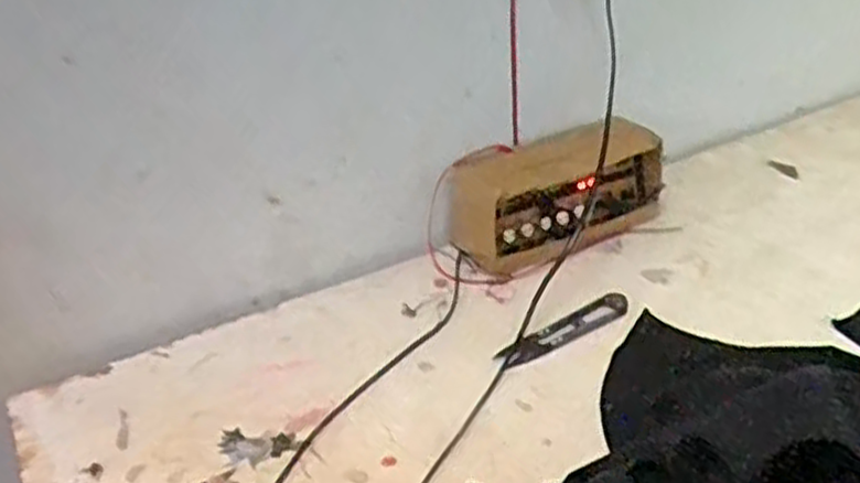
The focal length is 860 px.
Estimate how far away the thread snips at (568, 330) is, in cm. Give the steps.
Edges: (493, 359), (621, 293)
Actual span: about 10.7 cm
Span in pixels = sqrt((621 - 493)^2 + (359 - 293)^2) = 144 px
Distance = focal length * actual span / span in pixels = 860 * 10.7 / 144 = 63.9 cm
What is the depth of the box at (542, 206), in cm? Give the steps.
Edges: (448, 223), (662, 171)
Actual span: about 19.4 cm
Span in pixels = sqrt((662 - 448)^2 + (223 - 171)^2) = 220 px
Distance = focal length * actual span / span in pixels = 860 * 19.4 / 220 = 75.8 cm
